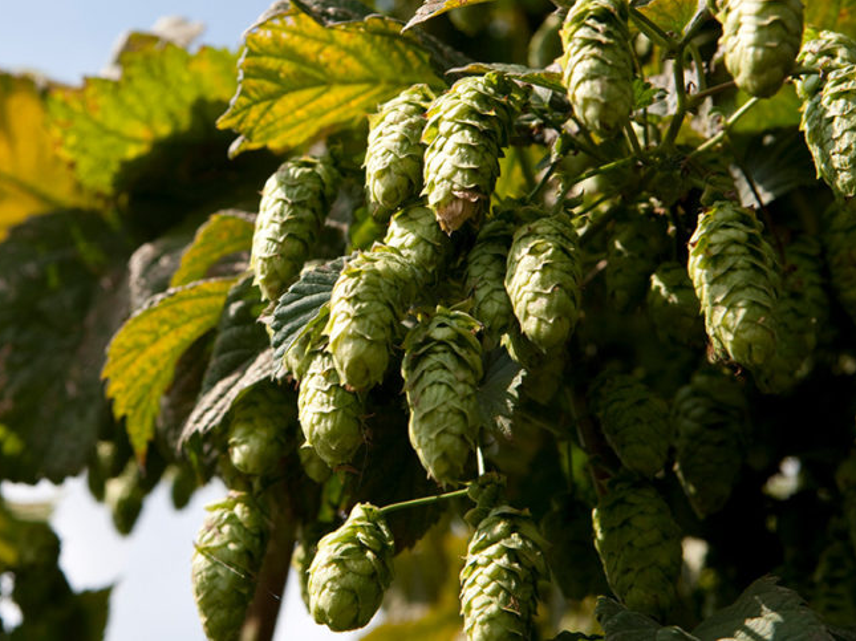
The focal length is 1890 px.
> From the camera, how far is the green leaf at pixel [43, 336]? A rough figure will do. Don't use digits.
sixty-nine centimetres
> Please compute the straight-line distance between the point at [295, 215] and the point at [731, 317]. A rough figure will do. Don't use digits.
eleven centimetres
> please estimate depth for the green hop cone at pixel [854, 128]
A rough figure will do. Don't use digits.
forty-four centimetres
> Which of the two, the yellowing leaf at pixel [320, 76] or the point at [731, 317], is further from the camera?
the yellowing leaf at pixel [320, 76]
